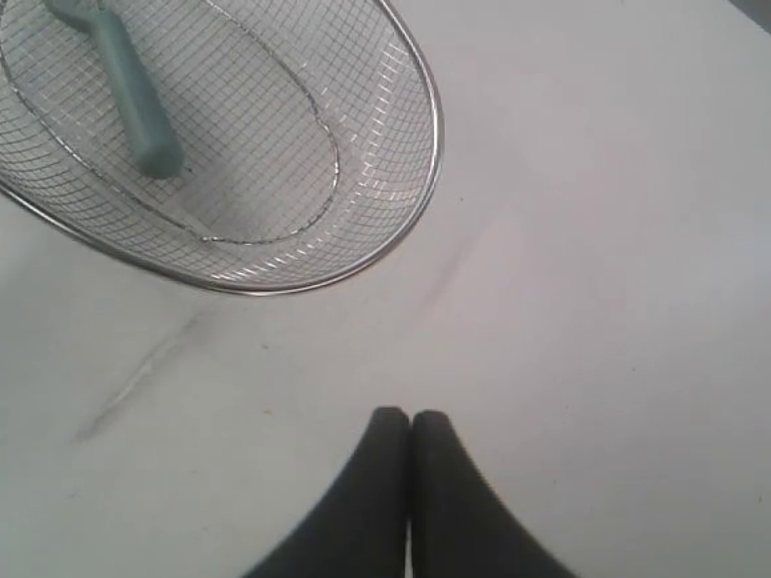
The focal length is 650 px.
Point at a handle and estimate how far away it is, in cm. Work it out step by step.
Pixel: (160, 156)
Edges: (116, 102), (153, 87)
Span in the image = √((153 − 116)² + (102 − 87)²) = 40 px
Actual span ≈ 2.1 cm
Depth = focal length × actual span ÷ span in the image = 650 × 2.1 ÷ 40 = 34.1 cm
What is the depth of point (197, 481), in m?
0.329
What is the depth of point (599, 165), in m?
0.452
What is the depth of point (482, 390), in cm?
38.2
